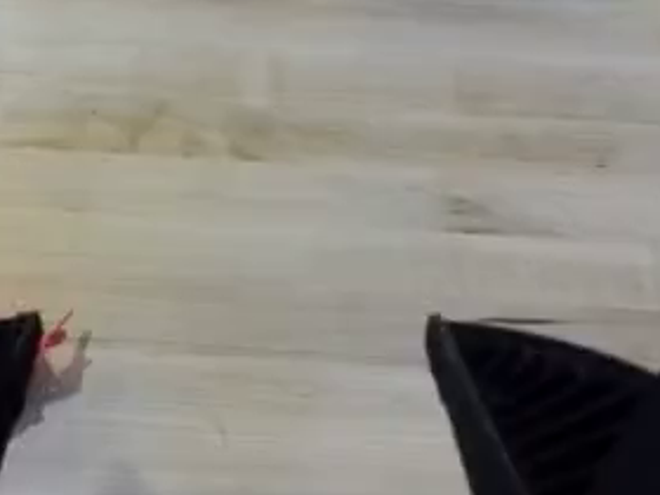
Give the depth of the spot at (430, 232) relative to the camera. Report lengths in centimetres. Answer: 55.8
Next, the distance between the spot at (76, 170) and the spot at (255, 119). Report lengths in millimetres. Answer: 125
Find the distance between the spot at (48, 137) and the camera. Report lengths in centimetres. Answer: 56.0
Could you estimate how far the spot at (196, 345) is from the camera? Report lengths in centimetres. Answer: 50.6
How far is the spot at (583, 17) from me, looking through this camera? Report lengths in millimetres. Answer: 653
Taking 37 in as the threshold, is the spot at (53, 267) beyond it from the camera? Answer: No
